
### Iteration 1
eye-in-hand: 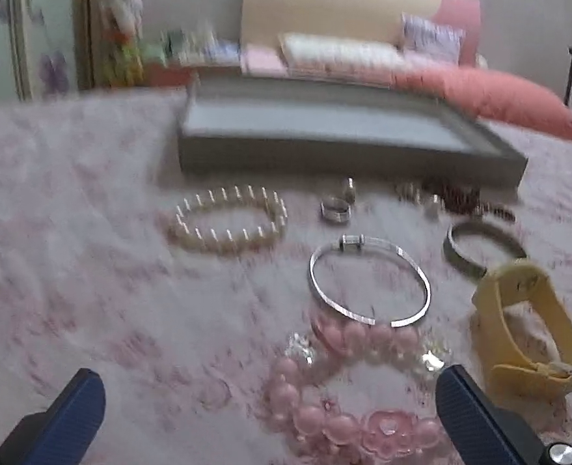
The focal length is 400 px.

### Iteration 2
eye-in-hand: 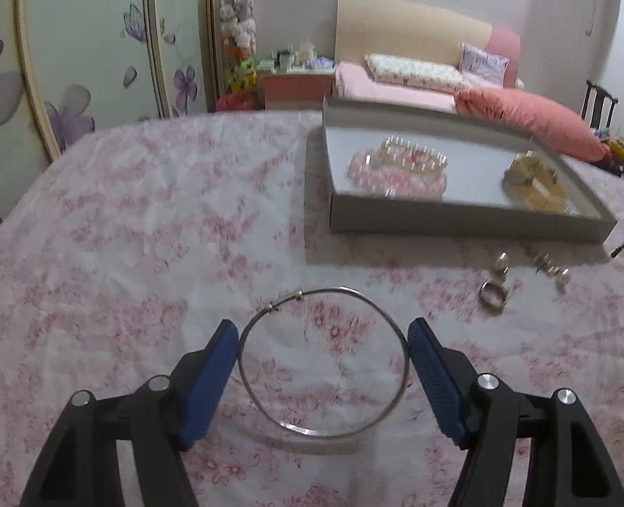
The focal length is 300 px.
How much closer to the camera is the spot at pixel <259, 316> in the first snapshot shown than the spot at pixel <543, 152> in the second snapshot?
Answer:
0.11 m
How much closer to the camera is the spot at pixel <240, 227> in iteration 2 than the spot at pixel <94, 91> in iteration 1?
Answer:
1.87 m
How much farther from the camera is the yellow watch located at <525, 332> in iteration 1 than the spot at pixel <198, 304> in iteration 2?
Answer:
0.04 m
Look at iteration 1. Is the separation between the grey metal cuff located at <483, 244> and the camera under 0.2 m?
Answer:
no
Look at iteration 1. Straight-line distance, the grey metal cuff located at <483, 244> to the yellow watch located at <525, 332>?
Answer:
0.09 m
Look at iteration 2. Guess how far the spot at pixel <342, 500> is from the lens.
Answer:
0.10 m
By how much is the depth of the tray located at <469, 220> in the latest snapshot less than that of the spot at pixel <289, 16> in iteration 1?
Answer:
1.83 m
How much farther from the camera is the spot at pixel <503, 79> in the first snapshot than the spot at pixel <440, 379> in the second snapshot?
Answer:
1.28 m
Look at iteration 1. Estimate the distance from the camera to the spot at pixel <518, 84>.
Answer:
1.34 m
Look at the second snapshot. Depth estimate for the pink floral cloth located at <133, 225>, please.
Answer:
0.21 m
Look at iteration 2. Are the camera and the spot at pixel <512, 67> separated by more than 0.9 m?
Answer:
yes
